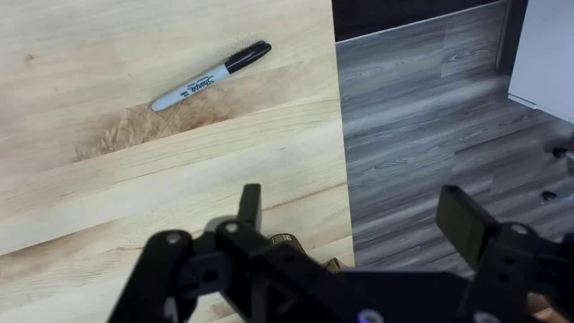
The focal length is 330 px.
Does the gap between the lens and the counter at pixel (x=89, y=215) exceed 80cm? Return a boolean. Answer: false
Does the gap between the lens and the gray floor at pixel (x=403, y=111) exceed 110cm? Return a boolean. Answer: true
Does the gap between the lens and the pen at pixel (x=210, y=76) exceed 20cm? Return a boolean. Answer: true
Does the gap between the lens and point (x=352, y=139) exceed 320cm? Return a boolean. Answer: false
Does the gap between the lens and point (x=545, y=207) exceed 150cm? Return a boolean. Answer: true
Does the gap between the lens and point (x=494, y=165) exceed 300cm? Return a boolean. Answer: false
